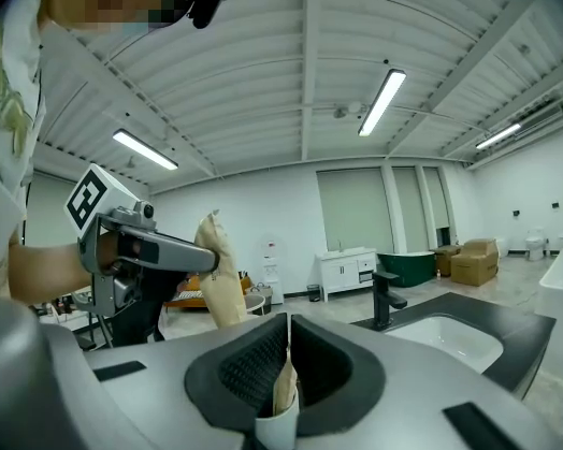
From the camera, how far is the spot at 327,101? I need it in metres.
2.06 m, roughly.
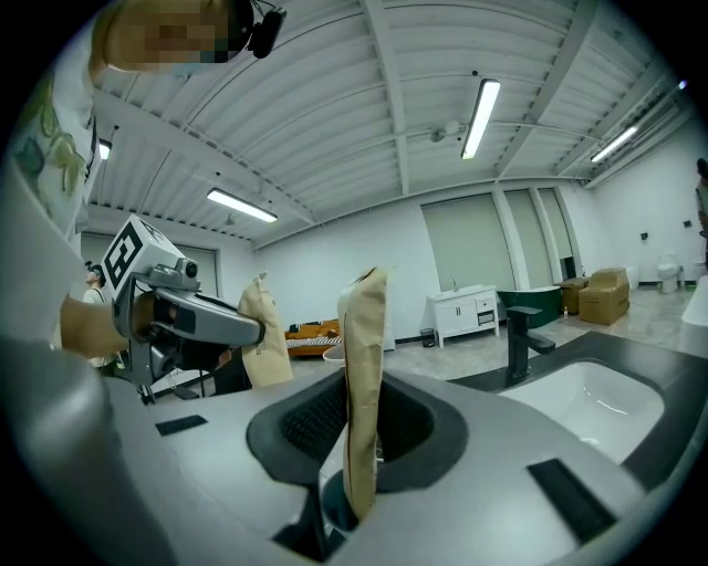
From the camera, how far is the spot at 424,243? I need it in metres.
3.08 m, roughly.
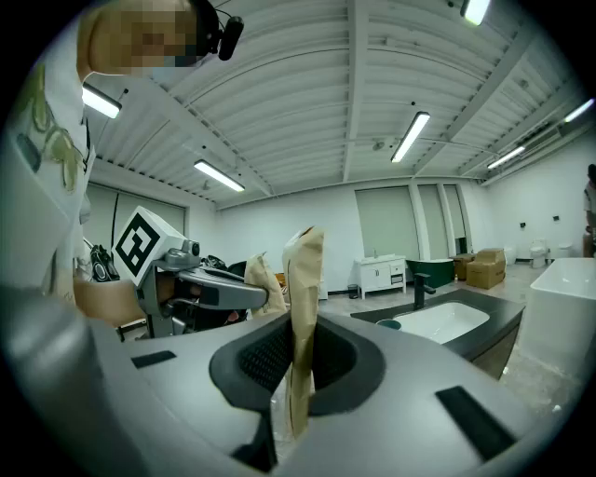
From the camera, how far is the spot at 403,178? I need it in metres.
3.30 m, roughly.
